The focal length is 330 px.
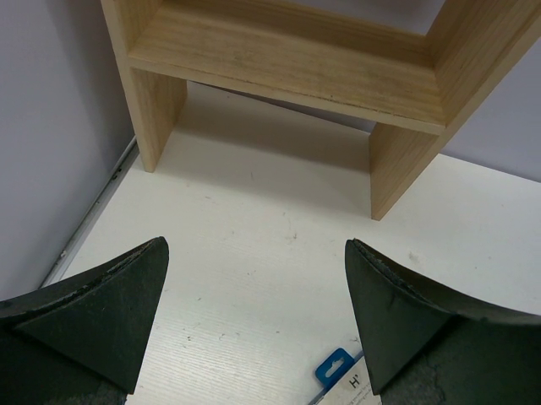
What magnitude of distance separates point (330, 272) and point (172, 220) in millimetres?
249

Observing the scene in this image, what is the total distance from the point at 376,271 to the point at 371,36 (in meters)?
0.459

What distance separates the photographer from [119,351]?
0.101 meters

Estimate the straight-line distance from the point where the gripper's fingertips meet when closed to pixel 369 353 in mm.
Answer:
63

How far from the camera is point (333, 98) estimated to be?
381 mm

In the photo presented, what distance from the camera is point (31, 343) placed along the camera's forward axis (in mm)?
64

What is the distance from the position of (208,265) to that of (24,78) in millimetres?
302

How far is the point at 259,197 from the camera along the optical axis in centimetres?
54.9

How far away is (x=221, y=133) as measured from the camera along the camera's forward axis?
2.009ft

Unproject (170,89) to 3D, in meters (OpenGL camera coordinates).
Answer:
(-0.160, 0.190, -0.538)

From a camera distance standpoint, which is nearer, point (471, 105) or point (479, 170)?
point (471, 105)

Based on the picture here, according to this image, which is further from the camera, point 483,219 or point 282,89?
point 483,219

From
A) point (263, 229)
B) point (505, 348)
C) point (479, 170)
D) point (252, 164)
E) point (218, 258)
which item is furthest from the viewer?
point (479, 170)

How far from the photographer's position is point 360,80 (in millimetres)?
406

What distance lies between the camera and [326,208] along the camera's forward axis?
21.93 inches

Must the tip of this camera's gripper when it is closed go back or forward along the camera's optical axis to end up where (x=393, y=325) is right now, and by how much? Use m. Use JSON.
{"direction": "back", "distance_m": 0.057}

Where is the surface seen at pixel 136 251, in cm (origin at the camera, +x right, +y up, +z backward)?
(-4.9, -1.7, -12.3)

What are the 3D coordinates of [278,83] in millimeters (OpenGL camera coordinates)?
(11, 140, -379)

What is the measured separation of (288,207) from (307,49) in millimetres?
239

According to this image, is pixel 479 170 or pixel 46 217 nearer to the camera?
pixel 46 217

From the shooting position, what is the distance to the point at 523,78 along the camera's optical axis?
20.79 inches

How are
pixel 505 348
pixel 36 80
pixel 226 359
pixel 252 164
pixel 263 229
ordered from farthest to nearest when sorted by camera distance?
pixel 252 164 → pixel 263 229 → pixel 226 359 → pixel 36 80 → pixel 505 348

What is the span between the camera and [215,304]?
0.445 meters

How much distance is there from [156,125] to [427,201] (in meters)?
0.484

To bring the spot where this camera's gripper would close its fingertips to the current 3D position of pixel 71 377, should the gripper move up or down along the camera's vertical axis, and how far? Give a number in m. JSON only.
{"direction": "down", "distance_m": 0.023}

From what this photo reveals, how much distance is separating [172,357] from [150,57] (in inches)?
13.87

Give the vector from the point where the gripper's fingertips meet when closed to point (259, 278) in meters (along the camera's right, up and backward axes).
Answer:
(-0.008, -0.085, -0.325)
